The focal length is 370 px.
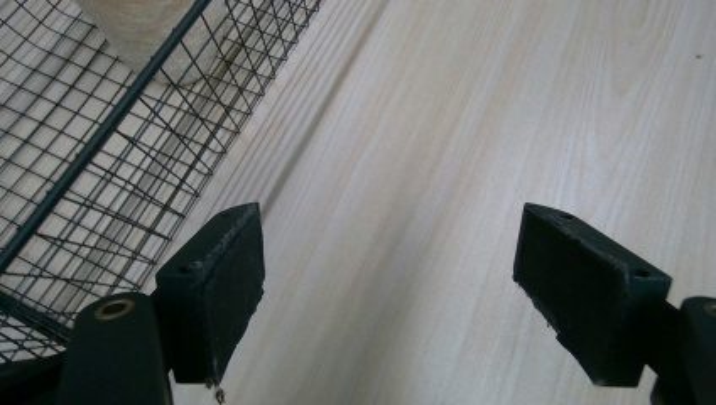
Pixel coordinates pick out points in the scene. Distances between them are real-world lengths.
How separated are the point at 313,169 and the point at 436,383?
0.394ft

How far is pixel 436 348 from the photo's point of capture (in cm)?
17.0

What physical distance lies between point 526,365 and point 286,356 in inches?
4.36

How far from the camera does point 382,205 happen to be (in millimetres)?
190

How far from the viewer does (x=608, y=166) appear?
0.20 m

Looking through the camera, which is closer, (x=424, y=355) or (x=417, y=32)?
(x=424, y=355)

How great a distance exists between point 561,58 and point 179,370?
24.5cm

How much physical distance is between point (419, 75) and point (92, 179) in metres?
0.19

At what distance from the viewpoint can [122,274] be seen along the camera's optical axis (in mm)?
177

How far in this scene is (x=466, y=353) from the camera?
0.17 metres

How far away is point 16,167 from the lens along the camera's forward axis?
195 millimetres

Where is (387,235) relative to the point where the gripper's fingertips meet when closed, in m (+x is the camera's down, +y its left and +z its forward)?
(0.009, -0.005, 0.072)

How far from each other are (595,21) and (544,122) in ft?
0.27

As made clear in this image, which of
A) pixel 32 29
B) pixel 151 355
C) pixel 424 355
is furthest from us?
pixel 32 29

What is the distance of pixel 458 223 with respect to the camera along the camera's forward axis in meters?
0.19

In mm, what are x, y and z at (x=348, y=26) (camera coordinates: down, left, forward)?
(-108, 6, 223)

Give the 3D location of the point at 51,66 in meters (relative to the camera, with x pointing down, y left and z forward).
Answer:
(-0.080, 0.180, 0.214)

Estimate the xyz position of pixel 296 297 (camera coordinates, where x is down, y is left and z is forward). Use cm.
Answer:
(4.6, 3.0, 17.7)

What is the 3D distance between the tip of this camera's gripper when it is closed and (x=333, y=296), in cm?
7.7

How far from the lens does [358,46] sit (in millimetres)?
218

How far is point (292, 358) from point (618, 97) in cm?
22.8

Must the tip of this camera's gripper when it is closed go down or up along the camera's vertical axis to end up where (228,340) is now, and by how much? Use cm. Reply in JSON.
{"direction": "down", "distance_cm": 2.0}

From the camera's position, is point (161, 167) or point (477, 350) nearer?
point (477, 350)

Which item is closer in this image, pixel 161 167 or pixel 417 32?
pixel 161 167

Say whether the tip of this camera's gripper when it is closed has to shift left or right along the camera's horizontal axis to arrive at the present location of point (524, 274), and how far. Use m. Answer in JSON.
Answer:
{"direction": "right", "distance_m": 0.033}

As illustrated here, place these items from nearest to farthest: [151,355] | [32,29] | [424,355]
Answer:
[151,355] < [424,355] < [32,29]

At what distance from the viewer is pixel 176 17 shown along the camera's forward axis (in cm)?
16.9
